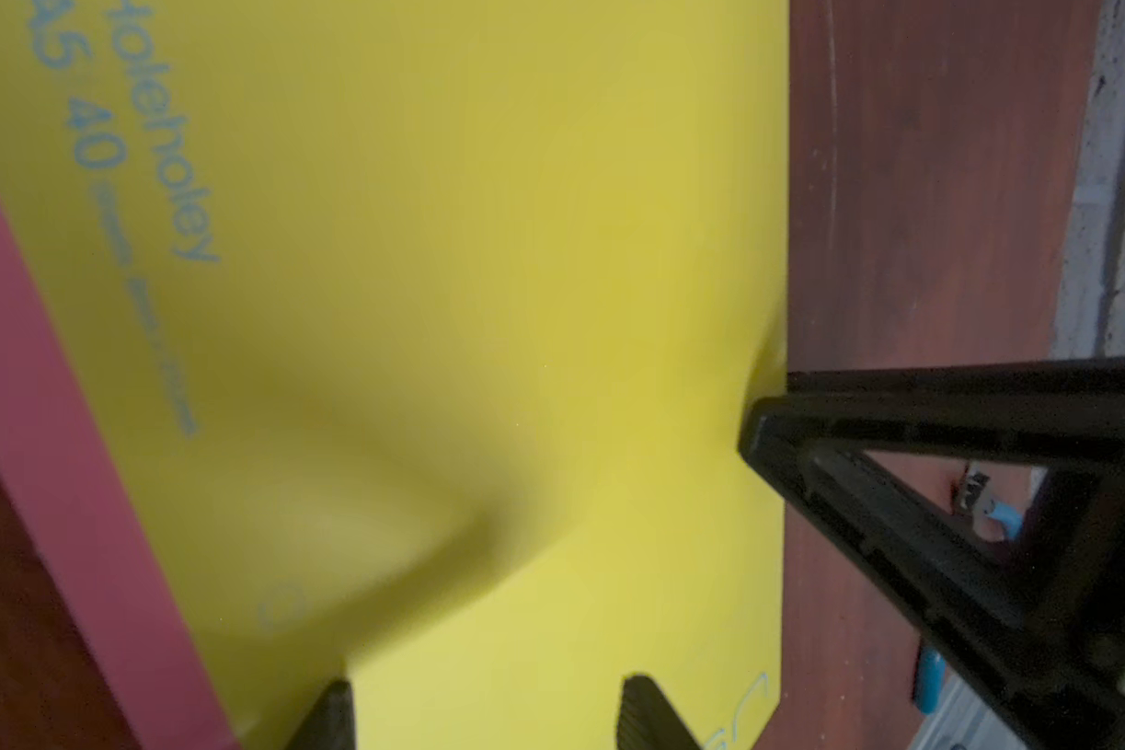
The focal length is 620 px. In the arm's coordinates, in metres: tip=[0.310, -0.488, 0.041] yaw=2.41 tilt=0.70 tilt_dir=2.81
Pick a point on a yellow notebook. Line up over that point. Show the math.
Yellow notebook: at (309, 159)
Going straight down, the gripper lands at: (439, 629)
Offset right in the picture ≈ -0.019 m
Offset up in the picture ≈ 0.074 m
Picture right, in the arm's axes = (cos(yaw), sin(yaw)) = (cos(2.41), sin(2.41)) = (-0.744, 0.668)
Picture up, in the arm's axes = (-sin(yaw), cos(yaw)) = (-0.668, -0.744)
Move = offset right × picture right + offset up × picture up = -0.019 × (-0.744, 0.668) + 0.074 × (-0.668, -0.744) = (-0.035, -0.068) m
New position = tip + move = (0.310, -0.488) + (-0.035, -0.068) = (0.275, -0.556) m
Length of the move = √((-0.035)² + (-0.068)²) = 0.076 m
Already lined up (within 0.02 m)? 0.076 ≥ 0.02, so no
